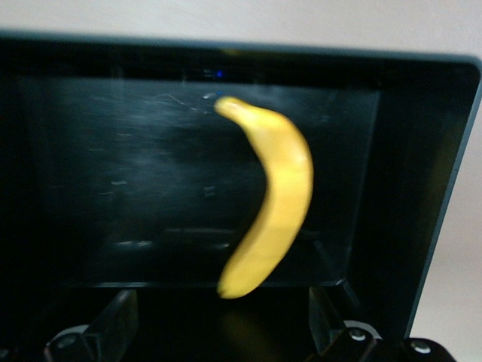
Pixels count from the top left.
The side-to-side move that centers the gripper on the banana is four centimetres right.
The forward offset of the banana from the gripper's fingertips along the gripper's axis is eight centimetres.
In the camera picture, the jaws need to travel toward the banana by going up.
